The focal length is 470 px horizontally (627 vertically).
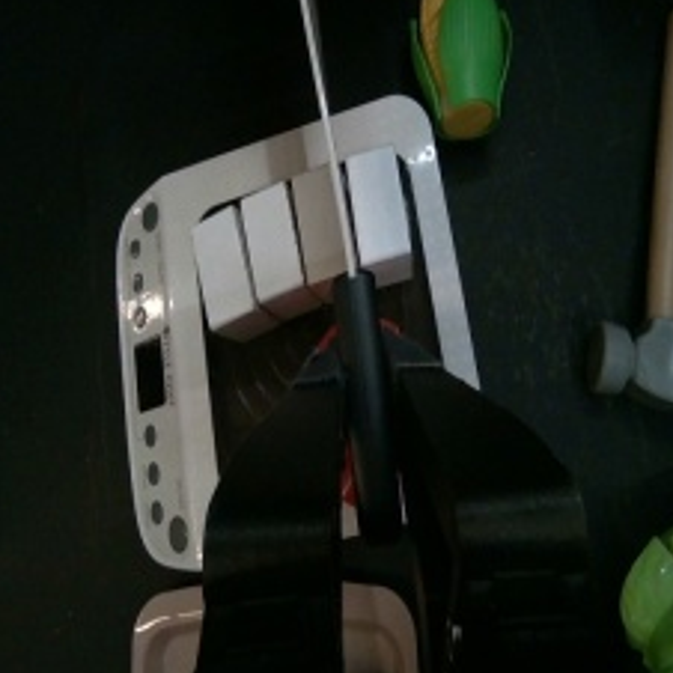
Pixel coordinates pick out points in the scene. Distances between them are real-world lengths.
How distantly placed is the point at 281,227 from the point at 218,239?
0.102ft

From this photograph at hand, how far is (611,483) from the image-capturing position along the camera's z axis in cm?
23.2

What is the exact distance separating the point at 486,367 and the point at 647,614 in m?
0.106

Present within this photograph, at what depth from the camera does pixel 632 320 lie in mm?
239

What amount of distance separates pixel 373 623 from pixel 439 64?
0.710ft

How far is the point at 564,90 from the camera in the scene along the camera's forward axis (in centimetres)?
25.9

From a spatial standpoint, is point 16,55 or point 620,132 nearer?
point 620,132

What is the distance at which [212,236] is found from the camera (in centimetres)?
22.1

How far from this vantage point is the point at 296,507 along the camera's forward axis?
0.245 feet

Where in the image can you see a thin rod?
(311,61)

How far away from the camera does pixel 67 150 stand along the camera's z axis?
12.42 inches

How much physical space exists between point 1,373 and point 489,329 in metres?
0.304

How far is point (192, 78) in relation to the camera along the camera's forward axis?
305mm

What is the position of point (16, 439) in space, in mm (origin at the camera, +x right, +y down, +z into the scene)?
(-200, 48, 296)

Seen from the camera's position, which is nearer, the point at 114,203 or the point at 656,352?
the point at 656,352

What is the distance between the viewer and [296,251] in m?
0.210

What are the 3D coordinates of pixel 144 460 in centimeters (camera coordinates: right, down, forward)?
(-10.2, 4.9, 25.3)

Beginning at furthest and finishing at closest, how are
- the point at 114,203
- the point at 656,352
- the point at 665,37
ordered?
the point at 114,203, the point at 665,37, the point at 656,352
